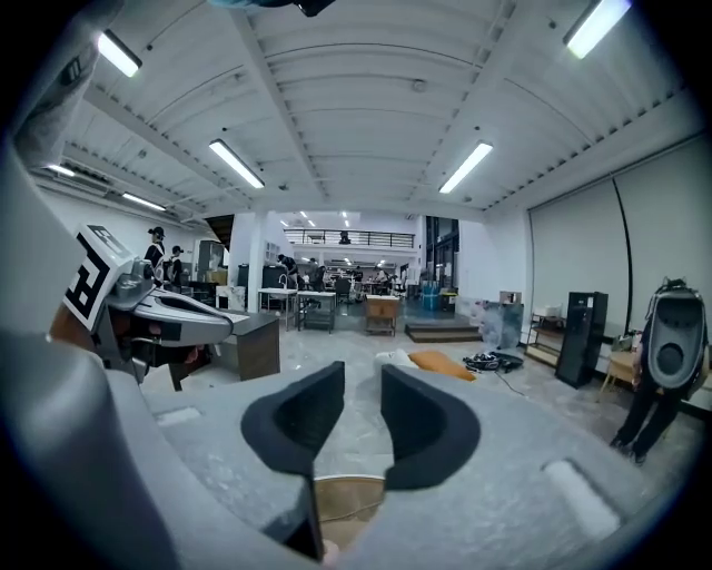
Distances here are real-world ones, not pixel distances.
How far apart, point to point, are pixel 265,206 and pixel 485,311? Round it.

About 5.5 metres

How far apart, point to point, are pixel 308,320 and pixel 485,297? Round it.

About 4.3 metres

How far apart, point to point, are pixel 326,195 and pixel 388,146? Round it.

About 1.9 metres

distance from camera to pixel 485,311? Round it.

About 2.9 metres

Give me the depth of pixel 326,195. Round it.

About 3.5 metres

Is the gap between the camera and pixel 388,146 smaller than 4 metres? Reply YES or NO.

YES

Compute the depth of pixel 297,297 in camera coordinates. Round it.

About 3.4 metres

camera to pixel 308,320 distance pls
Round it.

About 3.6 metres

